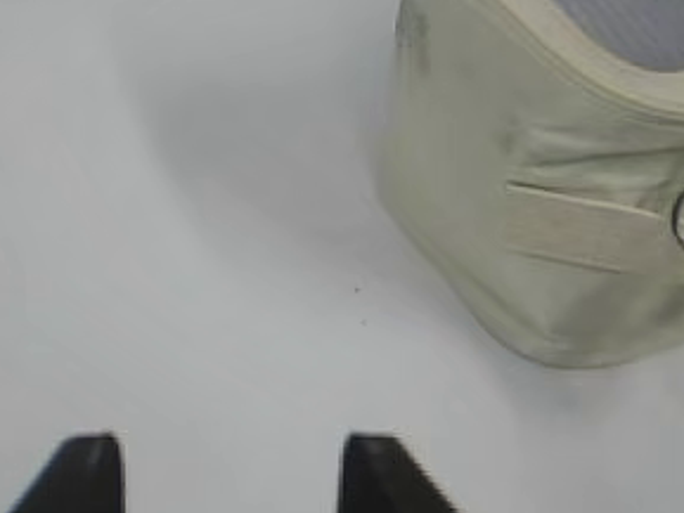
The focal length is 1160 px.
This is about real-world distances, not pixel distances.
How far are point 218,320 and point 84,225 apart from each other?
0.08 meters

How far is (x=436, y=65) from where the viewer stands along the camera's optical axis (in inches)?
17.89

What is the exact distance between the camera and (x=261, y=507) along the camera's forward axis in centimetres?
41.8

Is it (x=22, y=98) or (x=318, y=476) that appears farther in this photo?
(x=22, y=98)

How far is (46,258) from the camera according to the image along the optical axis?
489 millimetres

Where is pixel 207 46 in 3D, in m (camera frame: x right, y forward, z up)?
(-0.071, 0.606, 0.111)

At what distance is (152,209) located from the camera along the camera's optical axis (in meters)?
0.52

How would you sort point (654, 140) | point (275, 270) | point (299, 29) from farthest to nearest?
point (299, 29)
point (275, 270)
point (654, 140)

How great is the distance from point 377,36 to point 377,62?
0.079 ft

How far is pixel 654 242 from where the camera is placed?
430mm

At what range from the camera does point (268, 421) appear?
444 mm

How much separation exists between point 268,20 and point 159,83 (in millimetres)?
82

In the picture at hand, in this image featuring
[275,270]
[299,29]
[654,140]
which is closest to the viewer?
[654,140]

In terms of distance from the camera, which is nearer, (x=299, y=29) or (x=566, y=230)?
(x=566, y=230)

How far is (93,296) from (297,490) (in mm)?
121

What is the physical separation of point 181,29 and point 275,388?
0.24 m

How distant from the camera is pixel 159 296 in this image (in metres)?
0.48

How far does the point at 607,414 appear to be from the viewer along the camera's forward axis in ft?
1.53

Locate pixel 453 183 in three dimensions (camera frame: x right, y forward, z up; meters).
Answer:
(0.044, 0.475, 0.030)

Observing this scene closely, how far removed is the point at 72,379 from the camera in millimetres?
446

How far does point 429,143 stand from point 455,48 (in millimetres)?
53

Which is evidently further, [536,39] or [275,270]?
[275,270]

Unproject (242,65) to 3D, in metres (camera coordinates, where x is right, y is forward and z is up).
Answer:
(-0.051, 0.598, 0.099)
